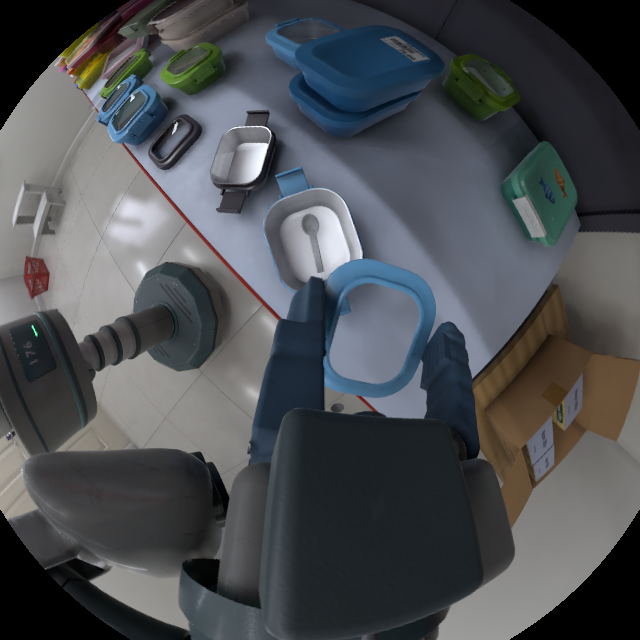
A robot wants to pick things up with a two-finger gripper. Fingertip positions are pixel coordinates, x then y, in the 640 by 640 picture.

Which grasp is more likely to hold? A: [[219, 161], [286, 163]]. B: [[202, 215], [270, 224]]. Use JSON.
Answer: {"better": "A", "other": "off_balance"}

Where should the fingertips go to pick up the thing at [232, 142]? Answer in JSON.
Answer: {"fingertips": [[209, 188], [276, 190]]}

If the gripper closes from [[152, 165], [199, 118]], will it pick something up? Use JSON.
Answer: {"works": true}

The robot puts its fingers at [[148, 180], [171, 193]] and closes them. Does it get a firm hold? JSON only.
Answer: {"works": false, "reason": "misses"}

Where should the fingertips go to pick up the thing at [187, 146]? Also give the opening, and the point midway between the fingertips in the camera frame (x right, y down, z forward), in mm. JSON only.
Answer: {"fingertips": [[155, 169], [199, 118]], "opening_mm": 90, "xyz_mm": [-191, -234, 187]}

